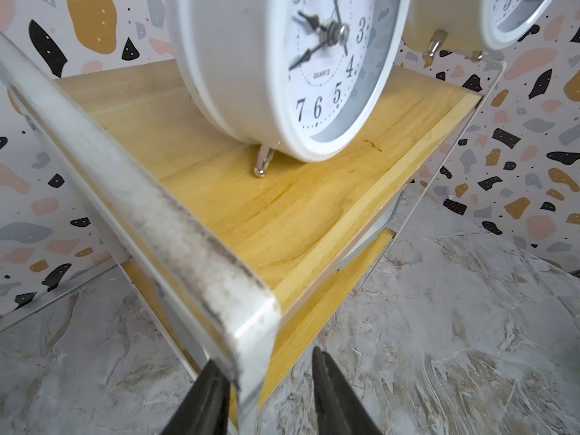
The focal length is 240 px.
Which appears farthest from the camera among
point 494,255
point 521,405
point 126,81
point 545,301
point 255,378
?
point 494,255

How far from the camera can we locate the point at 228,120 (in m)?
0.093

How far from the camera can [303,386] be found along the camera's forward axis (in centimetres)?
34.5

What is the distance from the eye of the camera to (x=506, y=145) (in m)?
0.617

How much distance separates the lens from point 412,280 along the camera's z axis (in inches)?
19.77

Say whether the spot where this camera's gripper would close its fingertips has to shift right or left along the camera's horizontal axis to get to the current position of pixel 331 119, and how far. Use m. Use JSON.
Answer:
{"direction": "right", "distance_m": 0.025}

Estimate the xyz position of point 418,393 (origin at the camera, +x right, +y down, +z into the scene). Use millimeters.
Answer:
(189, 244, 365)

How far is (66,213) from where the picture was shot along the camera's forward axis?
0.350 metres

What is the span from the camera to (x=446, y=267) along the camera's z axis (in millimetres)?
540

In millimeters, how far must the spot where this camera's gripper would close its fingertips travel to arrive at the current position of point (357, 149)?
106

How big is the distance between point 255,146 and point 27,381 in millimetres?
442

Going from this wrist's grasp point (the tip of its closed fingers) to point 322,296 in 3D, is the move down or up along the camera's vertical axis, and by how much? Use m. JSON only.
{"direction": "down", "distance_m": 0.028}

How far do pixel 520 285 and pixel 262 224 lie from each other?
2.228 ft

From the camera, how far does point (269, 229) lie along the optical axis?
0.089 metres

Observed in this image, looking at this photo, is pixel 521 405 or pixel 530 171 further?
pixel 530 171

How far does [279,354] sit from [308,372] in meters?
0.175

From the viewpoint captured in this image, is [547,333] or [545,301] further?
[545,301]

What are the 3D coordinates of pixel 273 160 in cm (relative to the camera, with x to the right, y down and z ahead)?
(-0.8, -2.5, 11.8)

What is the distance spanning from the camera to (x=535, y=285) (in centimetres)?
54.6

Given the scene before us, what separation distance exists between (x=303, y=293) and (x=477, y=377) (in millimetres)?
483

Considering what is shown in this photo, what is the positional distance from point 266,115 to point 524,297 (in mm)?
674

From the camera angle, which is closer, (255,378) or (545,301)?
(255,378)

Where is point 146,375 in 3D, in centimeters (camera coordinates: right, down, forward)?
(-20.2, 20.6, 32.0)

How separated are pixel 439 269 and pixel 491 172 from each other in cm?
31.0

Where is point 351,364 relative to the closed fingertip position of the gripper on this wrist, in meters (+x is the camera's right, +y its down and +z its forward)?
(0.101, 0.159, 0.284)

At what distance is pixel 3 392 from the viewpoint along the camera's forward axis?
279 millimetres

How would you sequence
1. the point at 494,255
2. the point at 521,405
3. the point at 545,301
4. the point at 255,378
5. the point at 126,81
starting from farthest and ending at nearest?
1. the point at 494,255
2. the point at 545,301
3. the point at 521,405
4. the point at 126,81
5. the point at 255,378
